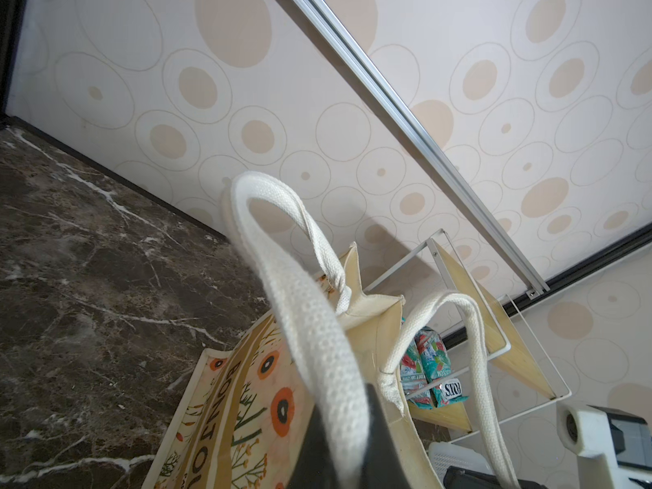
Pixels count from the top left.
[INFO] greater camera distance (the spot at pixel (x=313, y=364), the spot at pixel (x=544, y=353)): the spot at pixel (x=544, y=353)
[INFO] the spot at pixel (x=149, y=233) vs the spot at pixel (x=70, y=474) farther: the spot at pixel (x=149, y=233)
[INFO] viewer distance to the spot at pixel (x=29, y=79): 447 mm
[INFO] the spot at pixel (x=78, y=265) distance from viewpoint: 396 mm
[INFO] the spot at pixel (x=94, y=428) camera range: 314 mm
